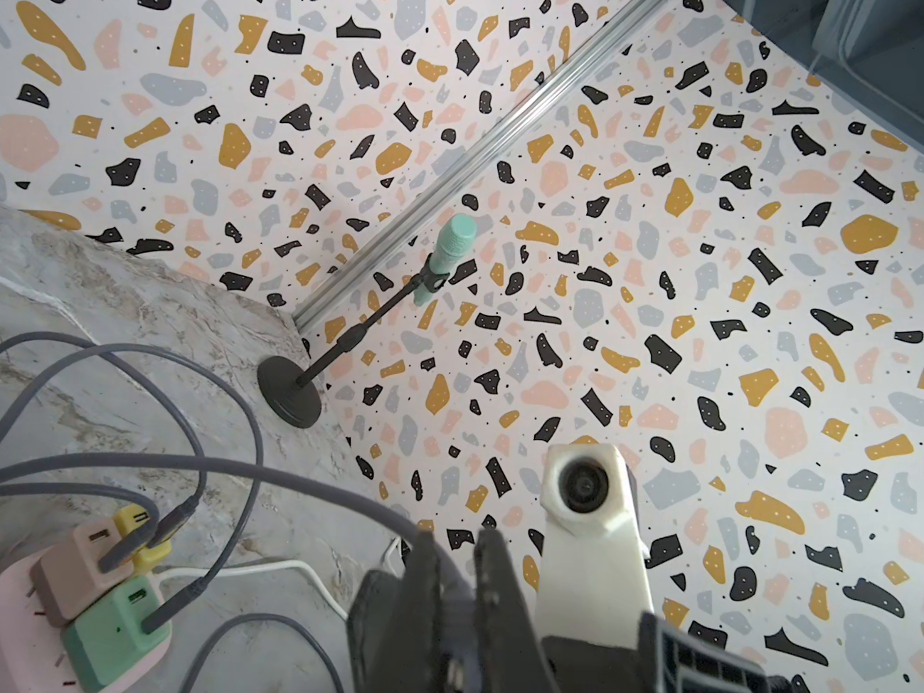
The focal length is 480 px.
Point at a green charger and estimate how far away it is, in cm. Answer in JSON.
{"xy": [107, 643], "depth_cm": 27.5}
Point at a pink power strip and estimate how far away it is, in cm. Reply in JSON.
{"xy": [16, 654], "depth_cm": 26.5}
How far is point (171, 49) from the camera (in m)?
0.516
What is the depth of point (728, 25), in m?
0.795
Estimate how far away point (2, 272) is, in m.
0.449
